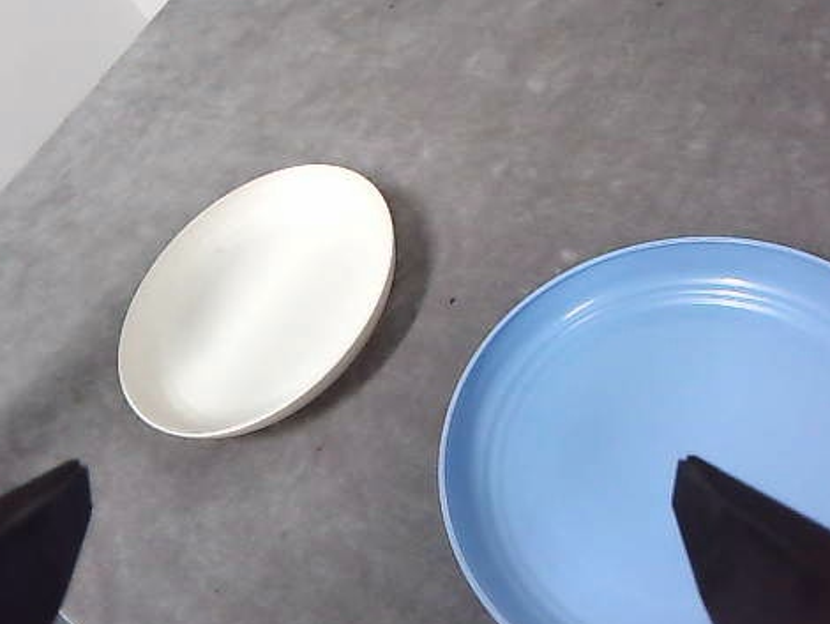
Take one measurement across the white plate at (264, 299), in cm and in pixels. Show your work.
Actual size ~ 19.6 cm
Opposite edges: (143, 419), (374, 188)
Size in pixels = sqrt((374 - 143)**2 + (419 - 188)**2) = 327 px
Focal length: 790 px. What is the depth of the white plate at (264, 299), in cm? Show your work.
Distance = focal length * actual size / size in pixels = 790 * 19.6 / 327 = 47.4 cm
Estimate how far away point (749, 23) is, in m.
0.461
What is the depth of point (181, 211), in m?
0.626
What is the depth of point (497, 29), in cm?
56.9
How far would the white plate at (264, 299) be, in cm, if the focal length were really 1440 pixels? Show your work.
Distance = focal length * actual size / size in pixels = 1440 * 19.6 / 327 = 86.3 cm
